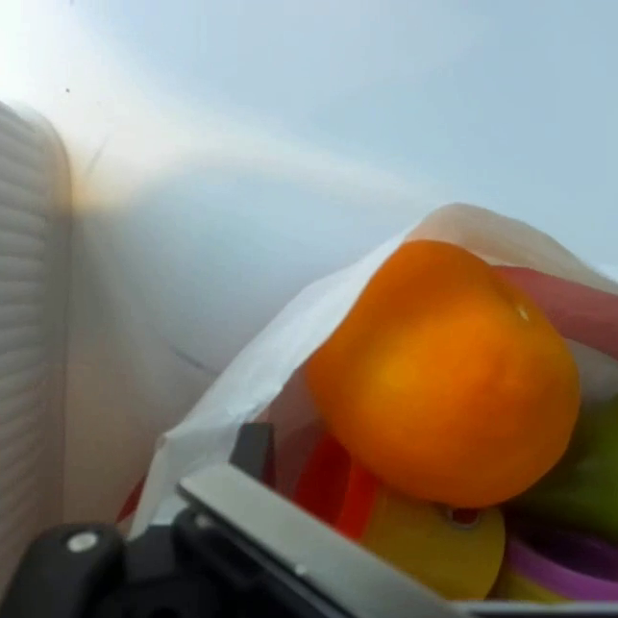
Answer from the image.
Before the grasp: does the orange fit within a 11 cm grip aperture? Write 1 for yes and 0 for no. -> 1
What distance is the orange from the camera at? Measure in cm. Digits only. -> 16.6
